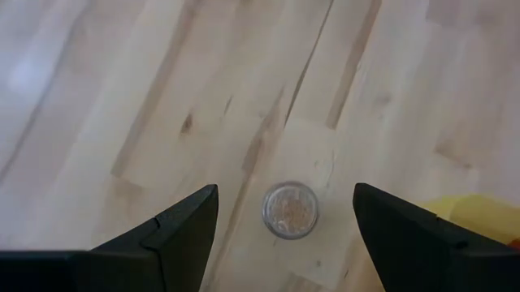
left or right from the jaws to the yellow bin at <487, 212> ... Right.
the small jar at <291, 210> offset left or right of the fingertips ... 9 millimetres to the right.
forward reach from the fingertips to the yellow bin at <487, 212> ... 43 millimetres.
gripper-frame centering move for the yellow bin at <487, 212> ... 130 millimetres to the right, then 38 millimetres down.
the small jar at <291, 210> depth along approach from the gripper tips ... 52 millimetres.
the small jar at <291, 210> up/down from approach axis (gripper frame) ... 42 millimetres down.
